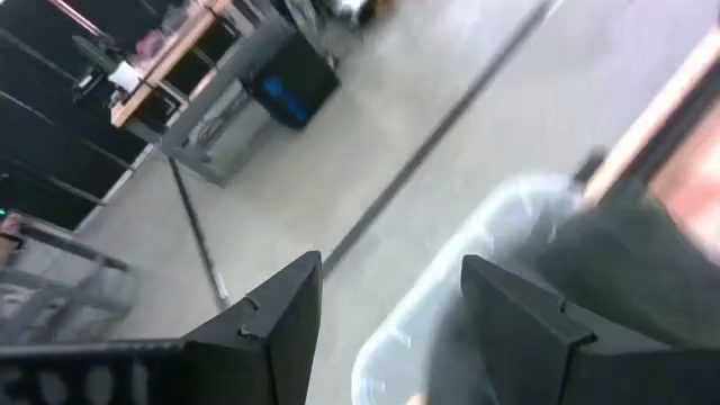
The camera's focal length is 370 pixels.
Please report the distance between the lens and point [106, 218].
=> Maybe 412.2 cm.
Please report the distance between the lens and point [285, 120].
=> Maybe 250.1 cm.
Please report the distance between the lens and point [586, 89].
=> Maybe 141.5 cm.
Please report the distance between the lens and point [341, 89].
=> Maybe 252.3 cm.
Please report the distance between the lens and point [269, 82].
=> Maybe 229.3 cm.
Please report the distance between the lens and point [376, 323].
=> Maybe 143.5 cm.
